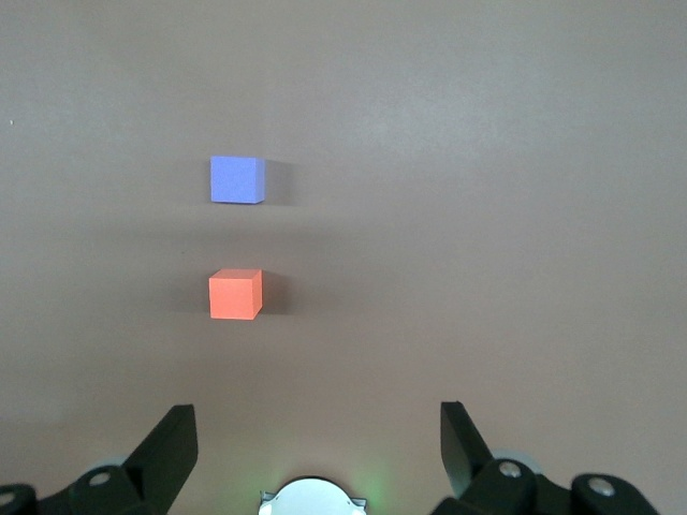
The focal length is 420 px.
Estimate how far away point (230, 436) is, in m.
0.710
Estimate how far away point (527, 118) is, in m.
0.579
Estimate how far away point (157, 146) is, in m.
0.606
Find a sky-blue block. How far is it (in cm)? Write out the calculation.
Location: (237, 177)
Endpoints: (237, 157), (237, 202)
Apparent span = 202 - 157 = 45 px
Actual span ≈ 5.9 cm
Distance = focal length × actual span / apparent span = 420 × 5.9 / 45 = 55.1 cm
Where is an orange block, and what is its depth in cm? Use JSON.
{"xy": [234, 289], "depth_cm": 58.7}
